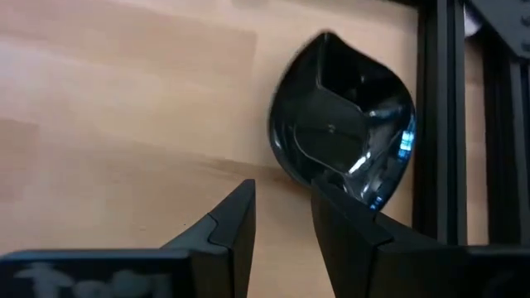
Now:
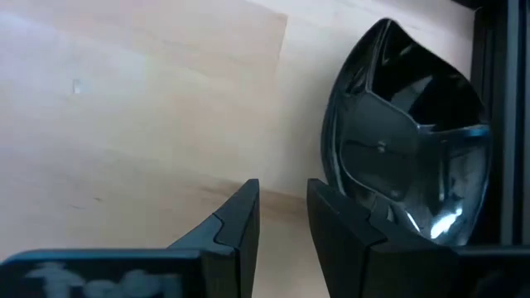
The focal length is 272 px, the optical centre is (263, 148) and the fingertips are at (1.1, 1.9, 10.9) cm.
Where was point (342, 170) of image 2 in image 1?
[297, 149]
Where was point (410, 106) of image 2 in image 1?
[354, 97]
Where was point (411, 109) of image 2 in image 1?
[356, 99]
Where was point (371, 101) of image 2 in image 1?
[320, 90]
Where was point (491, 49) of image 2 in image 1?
[424, 43]
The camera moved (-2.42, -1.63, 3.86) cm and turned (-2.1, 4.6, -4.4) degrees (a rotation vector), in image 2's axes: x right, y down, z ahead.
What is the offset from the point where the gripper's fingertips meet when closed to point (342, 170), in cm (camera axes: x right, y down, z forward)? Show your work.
Same point in image 1: (297, 149)
Lens distortion: small
Without the rotation = (297, 149) rotated by (2.1, -4.6, 4.4) degrees = (275, 141)
Disparity in x = 275 - 342 = -67 px
Pixels from centre = 275 - 263 = 12 px
Depth = (focal length * move right - pixels from centre * move ahead) / disparity = (272 * (-2.42) - 12 * 3.86) / (-67) = (-658.24 - 46.32) / (-67) = -704.56 / (-67) = 10.5 cm
Right of the camera = (x - centre x) * depth / focal length = (342 - 263) * 10.5 / 272 = 3.0 cm
Down from the camera = (y - centre y) * depth / focal length = (170 - 148) * 10.5 / 272 = 0.8 cm
Offset = (right, down, depth) - fingertips = (3.0, 0.8, 10.5) - (1.1, 1.9, 10.9) = (1.9, -1.1, -0.4) cm
If I closed now, would that point be between the fingertips? maybe
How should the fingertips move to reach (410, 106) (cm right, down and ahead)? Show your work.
Same point in image 1: (354, 97)
Lens distortion: small
Without the rotation = (354, 97) rotated by (2.1, -4.6, 4.4) degrees = (335, 94)
Disparity in x = 335 - 410 = -75 px
Pixels from centre = 335 - 263 = 72 px
Depth = (focal length * move right - pixels from centre * move ahead) / disparity = (272 * (-2.42) - 72 * 3.86) / (-75) = (-658.24 - 277.92) / (-75) = -936.16 / (-75) = 12.5 cm
Right of the camera = (x - centre x) * depth / focal length = (410 - 263) * 12.5 / 272 = 6.8 cm
Down from the camera = (y - centre y) * depth / focal length = (106 - 148) * 12.5 / 272 = -1.9 cm
Offset = (right, down, depth) - fingertips = (6.8, -1.9, 12.5) - (1.1, 1.9, 10.9) = (5.7, -3.8, 1.6) cm
If I closed now, would that point be between the fingertips? no
